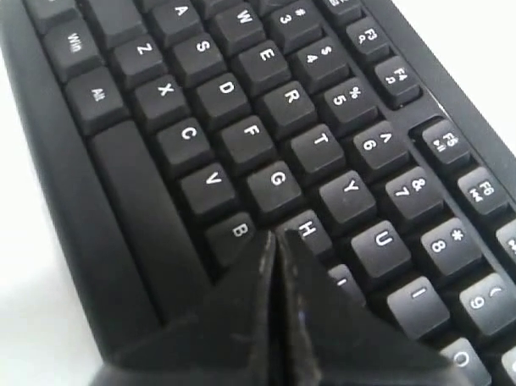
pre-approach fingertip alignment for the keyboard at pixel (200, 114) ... left: 0.025 m and up: 0.040 m
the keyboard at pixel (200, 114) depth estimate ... 0.145 m
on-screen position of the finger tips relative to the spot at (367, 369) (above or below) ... above
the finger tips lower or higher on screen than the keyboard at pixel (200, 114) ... lower
